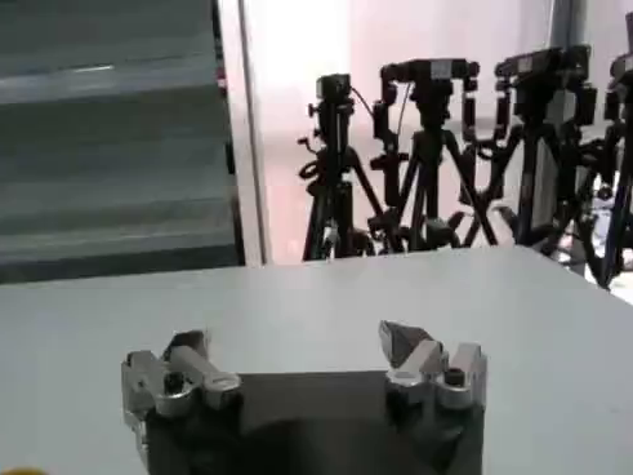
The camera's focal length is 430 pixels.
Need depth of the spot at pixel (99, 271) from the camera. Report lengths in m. 1.34
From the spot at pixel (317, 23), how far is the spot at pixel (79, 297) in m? 1.20
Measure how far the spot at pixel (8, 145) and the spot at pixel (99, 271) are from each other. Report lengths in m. 0.48
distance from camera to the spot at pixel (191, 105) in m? 1.27
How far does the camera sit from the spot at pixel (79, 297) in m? 0.49
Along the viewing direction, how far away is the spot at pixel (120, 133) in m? 1.27
